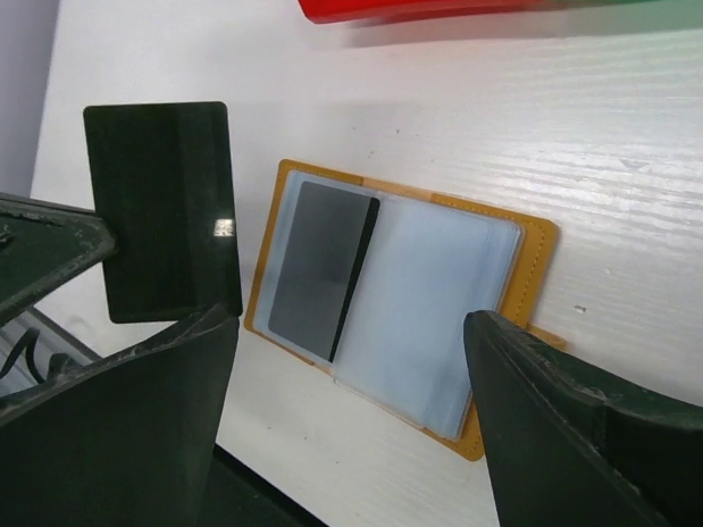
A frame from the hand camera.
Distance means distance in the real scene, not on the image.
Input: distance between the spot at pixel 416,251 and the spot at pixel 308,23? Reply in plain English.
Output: Roughly 160 mm.
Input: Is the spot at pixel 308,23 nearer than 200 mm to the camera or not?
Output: No
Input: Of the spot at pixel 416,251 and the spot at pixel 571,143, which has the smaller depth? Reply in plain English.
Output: That would be the spot at pixel 571,143.
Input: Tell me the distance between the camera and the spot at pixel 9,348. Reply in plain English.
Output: It's about 470 mm away.
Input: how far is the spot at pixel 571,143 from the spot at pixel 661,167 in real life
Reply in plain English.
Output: Roughly 33 mm.
